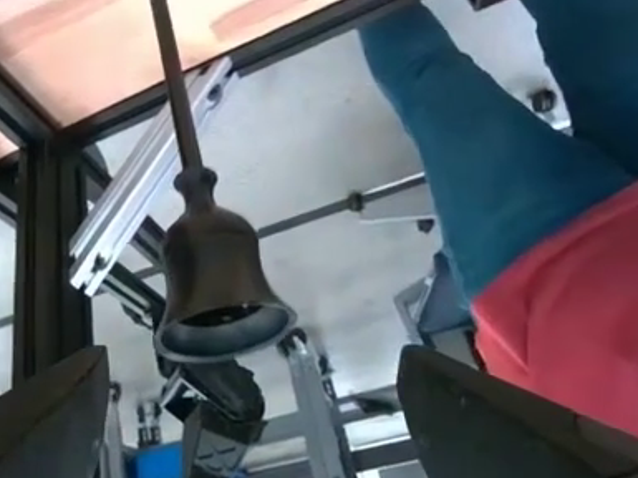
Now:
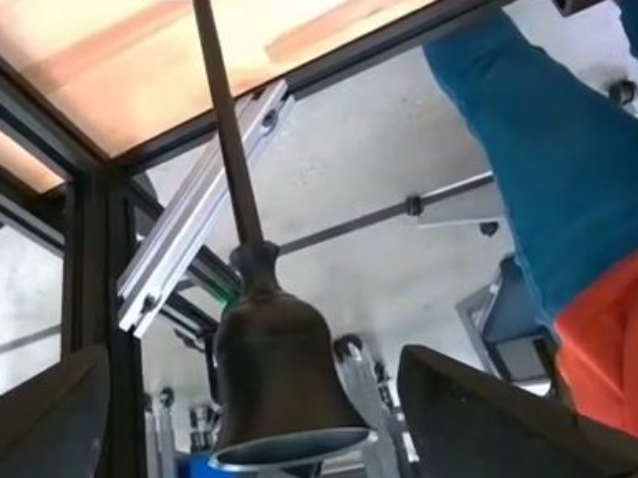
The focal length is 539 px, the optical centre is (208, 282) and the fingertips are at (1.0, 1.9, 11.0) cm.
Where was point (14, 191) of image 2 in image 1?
out of view
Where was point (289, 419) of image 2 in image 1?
[219, 293]
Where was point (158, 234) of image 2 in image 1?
[108, 199]
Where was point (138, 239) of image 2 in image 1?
[89, 206]
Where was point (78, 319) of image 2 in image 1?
[31, 280]
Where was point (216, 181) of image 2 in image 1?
[162, 151]
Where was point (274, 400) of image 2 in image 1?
[207, 278]
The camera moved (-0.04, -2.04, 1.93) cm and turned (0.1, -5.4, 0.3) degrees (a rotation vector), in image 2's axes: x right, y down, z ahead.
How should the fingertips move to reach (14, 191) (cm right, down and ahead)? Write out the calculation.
Same point in image 1: out of view, so can't triangulate
Estimated depth ≈ 31.3 cm
Right of the camera = (x − centre x) × depth ÷ focal length = (14 − 208) × 31.3 ÷ 539 = -11.3 cm
Down from the camera = (y − centre y) × depth ÷ focal length = (191 − 282) × 31.3 ÷ 539 = -5.3 cm
Offset = (right, down, depth) − fingertips = (-11.3, -5.3, 31.3) − (1.0, 1.9, 11.0) = (-12.3, -7.2, 20.3) cm
Between the fingers? no
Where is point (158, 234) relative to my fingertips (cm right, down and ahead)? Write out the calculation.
Same point in image 1: (108, 199)
Lens distortion: small
Without the rotation = (108, 199) rotated by (-0.1, 5.4, -0.3) degrees = (159, 201)
Disparity in y = 201 − 234 = -33 px
Pixels from centre = 201 − 282 = -81 px
Depth = (focal length × move down − pixels from centre × move ahead) ÷ disparity = (539 × (-2.04) − (-81) × 1.93) ÷ (-33) = (-1099.56 − (-156.33)) ÷ (-33) = -943.23 ÷ (-33) = 28.6 cm
Right of the camera = (x − centre x) × depth ÷ focal length = (158 − 208) × 28.6 ÷ 539 = -2.7 cm
Down from the camera = (y − centre y) × depth ÷ focal length = (234 − 282) × 28.6 ÷ 539 = -2.5 cm
Offset = (right, down, depth) − fingertips = (-2.7, -2.5, 28.6) − (1.0, 1.9, 11.0) = (-3.7, -4.4, 17.6) cm
Between the fingers? no
